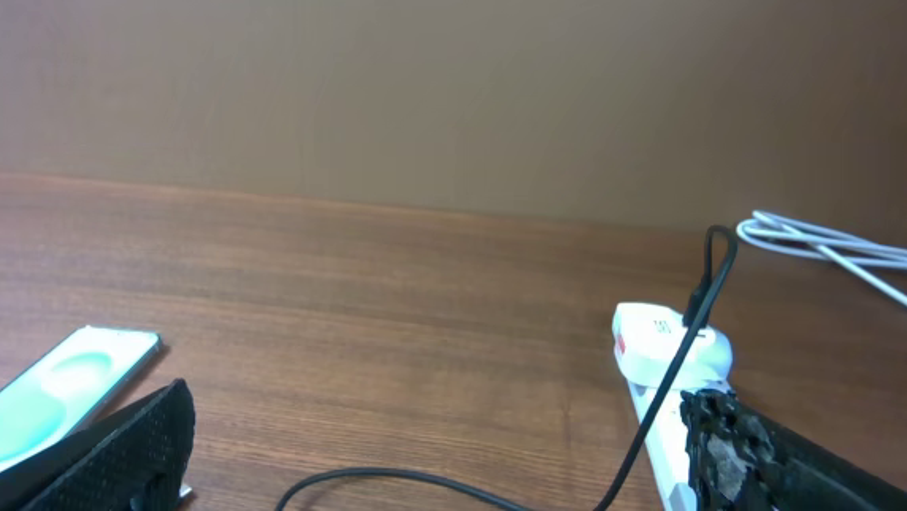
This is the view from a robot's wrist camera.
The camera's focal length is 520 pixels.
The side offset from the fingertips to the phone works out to 249 mm left.
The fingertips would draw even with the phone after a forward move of 182 mm.
